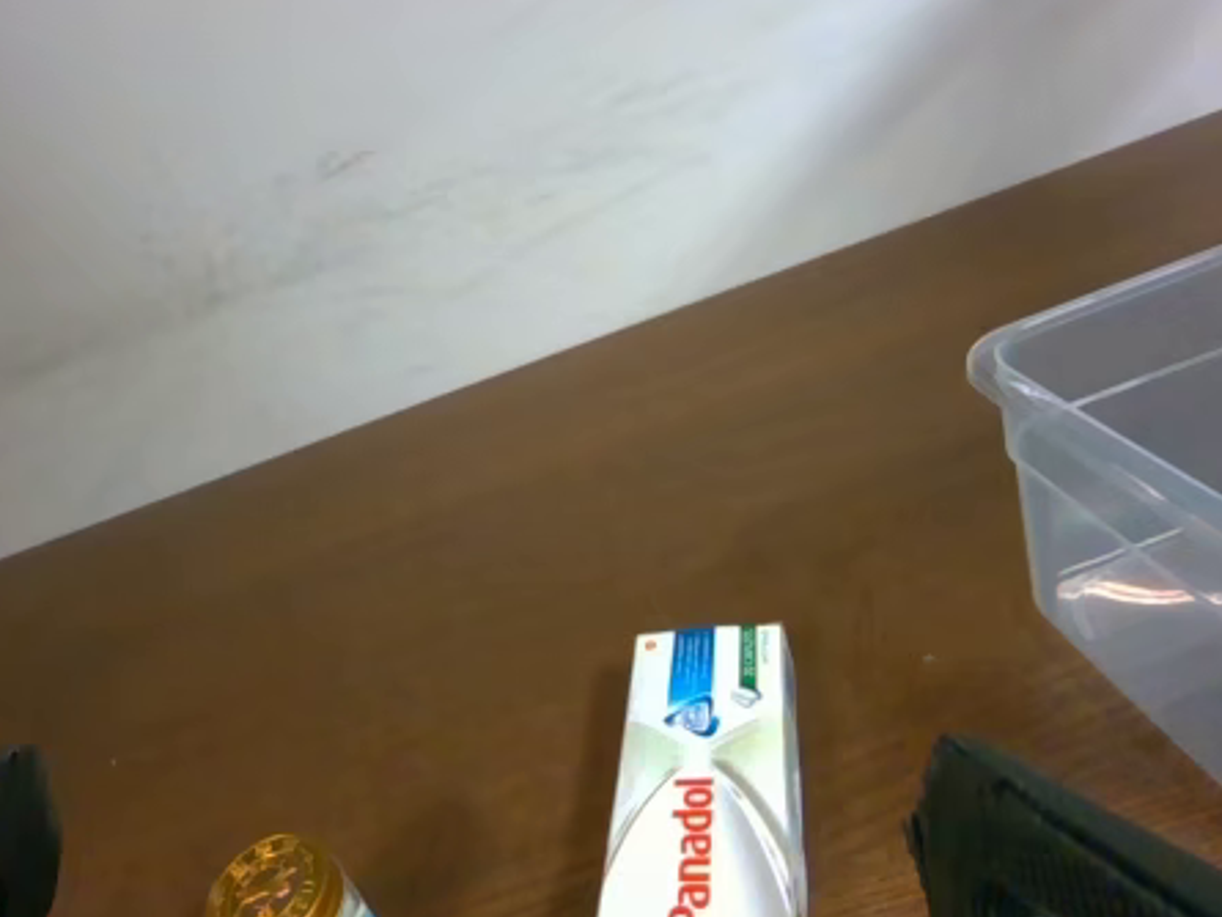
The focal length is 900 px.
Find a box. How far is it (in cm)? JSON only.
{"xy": [701, 879], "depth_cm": 23.3}
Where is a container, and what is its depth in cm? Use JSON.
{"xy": [1179, 388], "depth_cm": 28.0}
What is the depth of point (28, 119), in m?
0.535
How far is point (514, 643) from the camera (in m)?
0.382
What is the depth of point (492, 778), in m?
0.322
